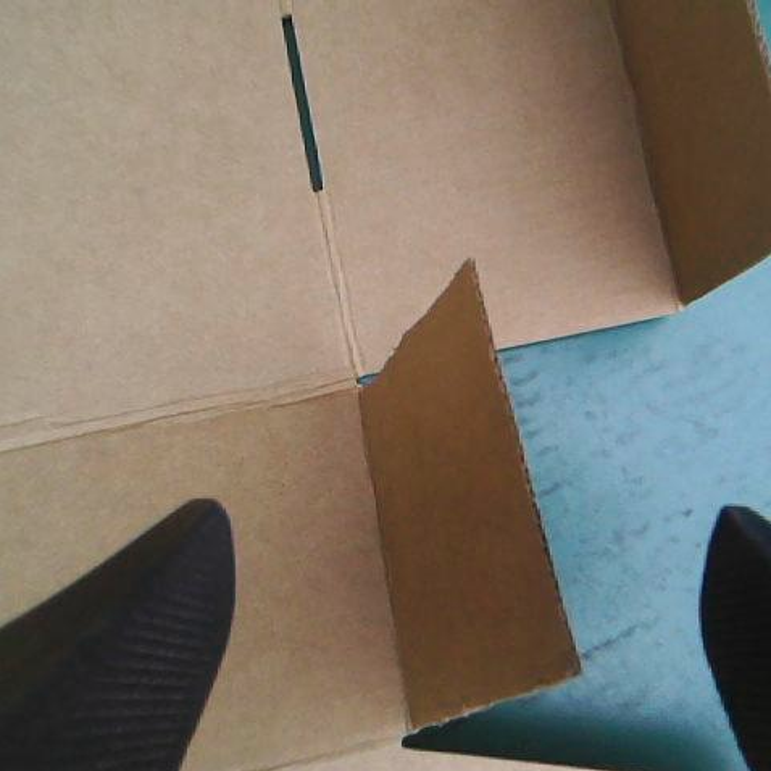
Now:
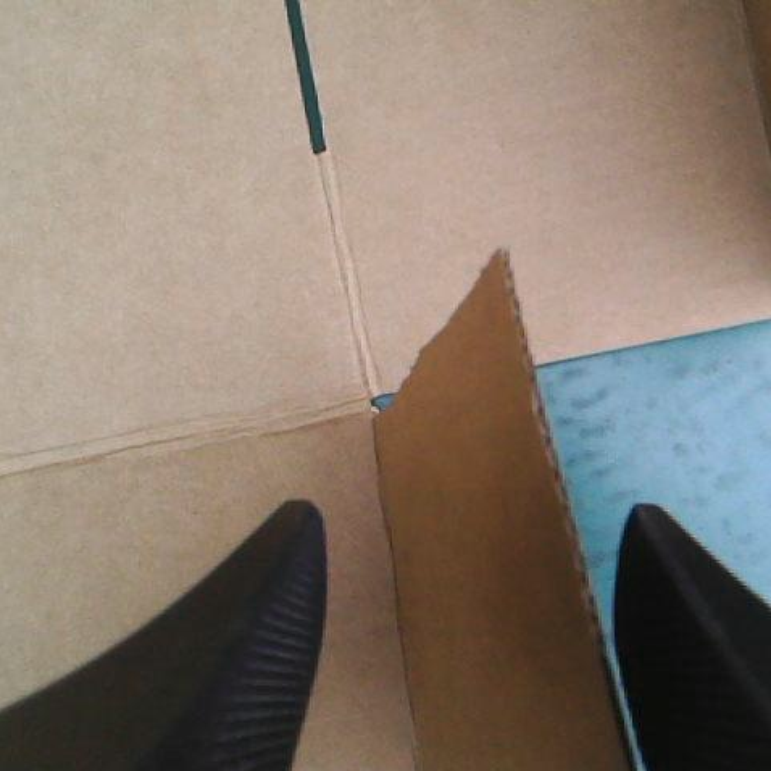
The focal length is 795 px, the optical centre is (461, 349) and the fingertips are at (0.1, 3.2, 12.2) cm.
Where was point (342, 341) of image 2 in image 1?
[335, 334]
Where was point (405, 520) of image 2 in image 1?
[387, 468]
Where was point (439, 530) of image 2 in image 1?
[416, 475]
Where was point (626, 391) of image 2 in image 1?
[551, 372]
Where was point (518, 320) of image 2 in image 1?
[484, 316]
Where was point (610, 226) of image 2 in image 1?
[539, 249]
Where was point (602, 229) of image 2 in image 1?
[533, 252]
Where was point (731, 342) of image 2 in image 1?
[626, 336]
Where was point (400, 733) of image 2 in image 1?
[384, 624]
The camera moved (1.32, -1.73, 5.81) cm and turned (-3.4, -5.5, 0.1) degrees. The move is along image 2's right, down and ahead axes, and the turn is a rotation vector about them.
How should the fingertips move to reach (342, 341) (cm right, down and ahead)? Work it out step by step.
In image 1: (335, 334)
Lens distortion: small
With the camera's turn undone = (335, 334) rotated by (3.4, 5.5, -0.1) degrees = (412, 287)
Shift in x = 412 - 342 = 70 px
Pixels from centre = 412 - 461 = -49 px
Depth = (focal length · move right - pixels from centre · move ahead) / shift = (795 · 1.32 - (-49) · 5.81) / 70 = (1049.4 - (-284.69)) / 70 = 1334.09 / 70 = 19.1 cm
Right of the camera = (x - centre x) · depth / focal length = (342 - 461) · 19.1 / 795 = -2.9 cm
Down from the camera = (y - centre y) · depth / focal length = (341 - 349) · 19.1 / 795 = -0.2 cm
Offset = (right, down, depth) - fingertips = (-2.9, -0.2, 19.1) - (0.1, 3.2, 12.2) = (-3.0, -3.4, 6.9) cm
Would the fingertips close on that exact spot? no
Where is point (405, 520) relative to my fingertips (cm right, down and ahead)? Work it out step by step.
In image 1: (387, 468)
Lens distortion: small
With the camera's turn undone = (387, 468) rotated by (3.4, 5.5, -0.1) degrees = (464, 420)
Shift in y = 420 - 520 = -100 px
Pixels from centre = 420 - 349 = 71 px
Depth = (focal length · move down - pixels from centre · move ahead) / shift = (795 · (-1.73) - 71 · 5.81) / (-100) = (-1375.35 - 412.51) / (-100) = -1787.86 / (-100) = 17.9 cm
Right of the camera = (x - centre x) · depth / focal length = (405 - 461) · 17.9 / 795 = -1.3 cm
Down from the camera = (y - centre y) · depth / focal length = (520 - 349) · 17.9 / 795 = 3.9 cm
Offset = (right, down, depth) - fingertips = (-1.3, 3.9, 17.9) - (0.1, 3.2, 12.2) = (-1.4, 0.7, 5.7) cm
Would the fingertips close on that exact spot? no
